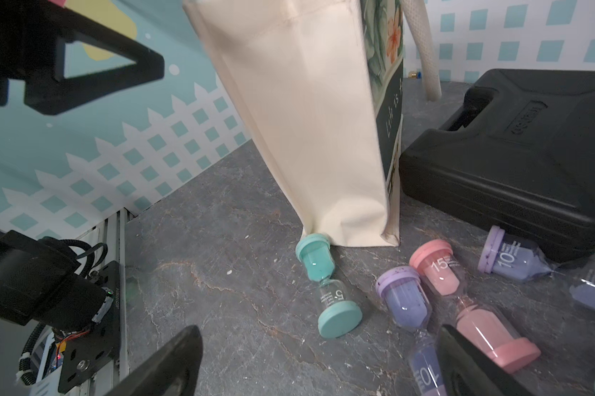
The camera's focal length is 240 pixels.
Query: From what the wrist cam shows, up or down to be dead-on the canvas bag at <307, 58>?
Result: Needs to go up.
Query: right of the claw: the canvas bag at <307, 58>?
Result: no
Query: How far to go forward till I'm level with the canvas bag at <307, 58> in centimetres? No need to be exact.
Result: Roughly 16 centimetres ahead of the tips.
